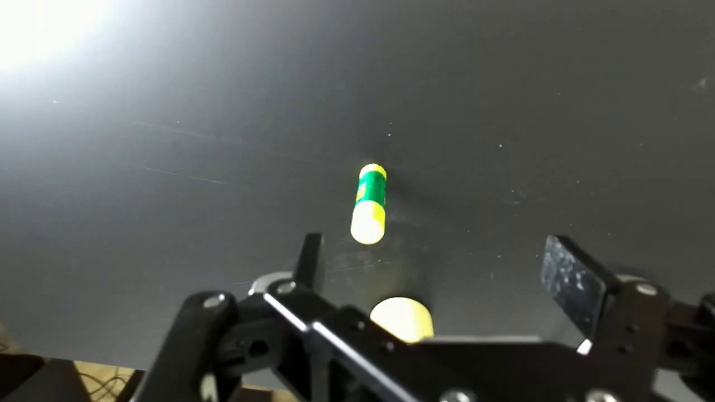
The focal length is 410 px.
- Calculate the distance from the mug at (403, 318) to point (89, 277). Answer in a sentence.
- Measured in 3D, the distance from the mug at (403, 318) to point (89, 277) is 451 millimetres.
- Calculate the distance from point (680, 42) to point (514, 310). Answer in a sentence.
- Measured in 3D, the distance from point (680, 42) to point (514, 310) is 360 millimetres.
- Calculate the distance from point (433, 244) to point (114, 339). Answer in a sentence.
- Measured in 3D, the distance from point (433, 244) to point (114, 339) is 534 millimetres.
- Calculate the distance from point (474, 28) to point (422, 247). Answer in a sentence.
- Measured in 3D, the distance from point (474, 28) to point (422, 247) is 260 millimetres.
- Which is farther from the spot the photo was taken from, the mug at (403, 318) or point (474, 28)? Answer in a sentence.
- Between the mug at (403, 318) and point (474, 28), the object deeper in the scene is the mug at (403, 318).
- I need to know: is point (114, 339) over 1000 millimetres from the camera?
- nope
